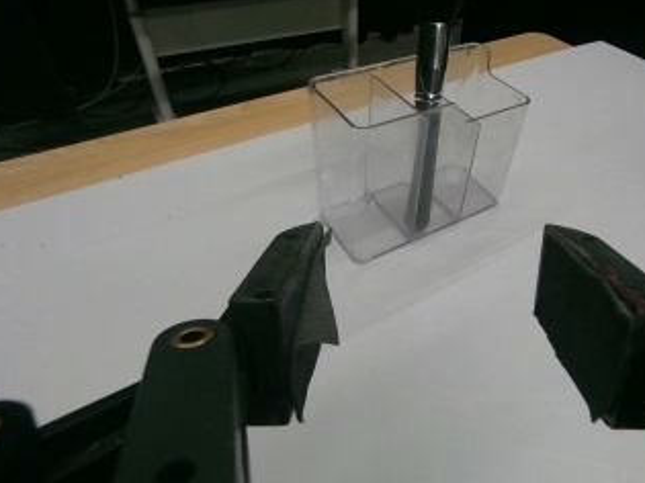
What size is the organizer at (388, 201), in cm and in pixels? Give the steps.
Real size ≈ 13.3 cm
Edges: (317, 174), (519, 130)
Size in pixels = √((519 - 317)² + (174 - 130)²) = 207 px
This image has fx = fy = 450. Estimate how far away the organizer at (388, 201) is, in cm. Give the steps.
Depth = focal length × real size / size in pixels = 450 × 13.3 / 207 = 28.9 cm
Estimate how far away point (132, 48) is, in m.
1.659
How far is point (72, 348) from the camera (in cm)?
23.5
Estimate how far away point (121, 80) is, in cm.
171.4
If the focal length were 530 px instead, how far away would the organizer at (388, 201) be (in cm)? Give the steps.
Depth = focal length × real size / size in pixels = 530 × 13.3 / 207 = 34.1 cm
